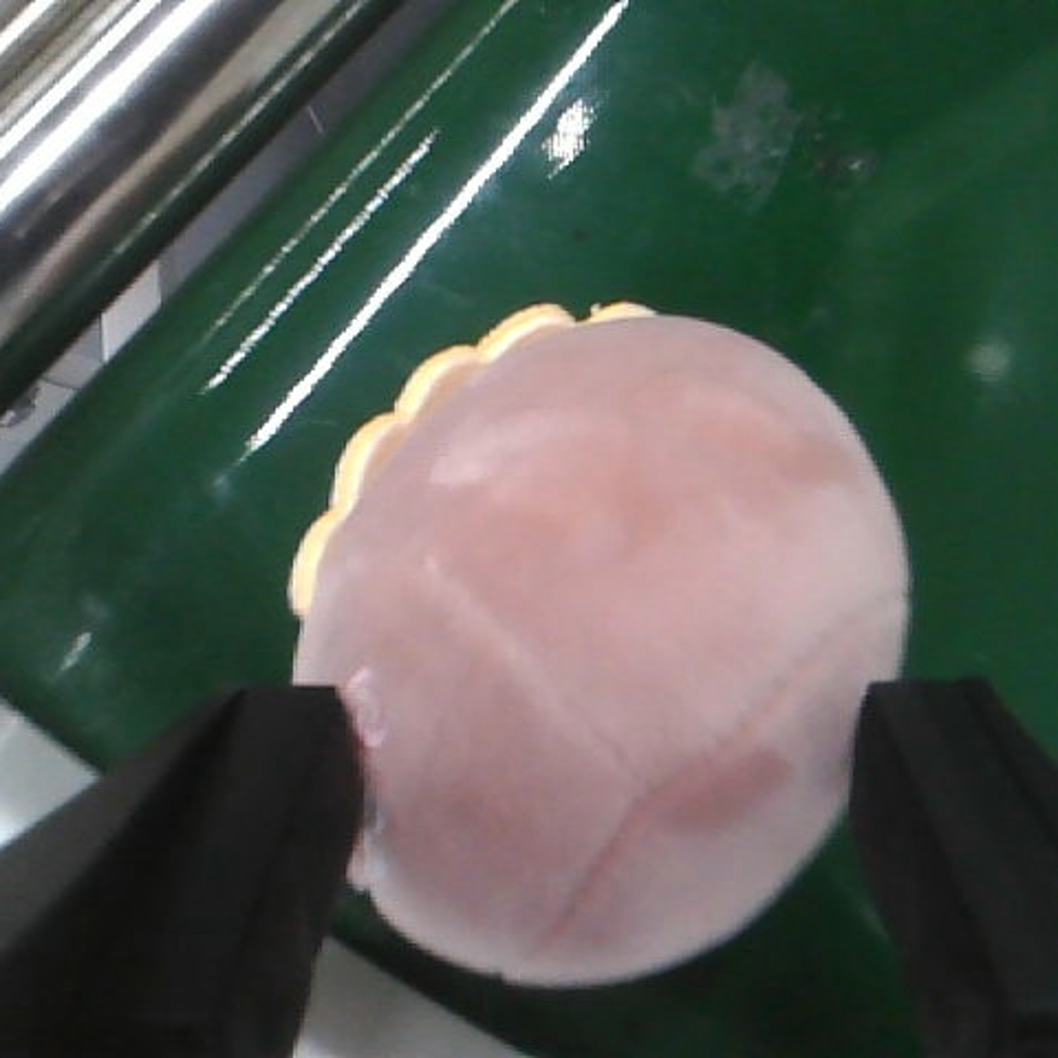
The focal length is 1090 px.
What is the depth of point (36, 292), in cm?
21.6
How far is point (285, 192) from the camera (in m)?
0.24
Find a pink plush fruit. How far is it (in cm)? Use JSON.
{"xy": [609, 664], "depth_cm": 10.9}
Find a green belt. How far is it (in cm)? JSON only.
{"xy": [1026, 331], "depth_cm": 25.3}
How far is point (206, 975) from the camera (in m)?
0.07
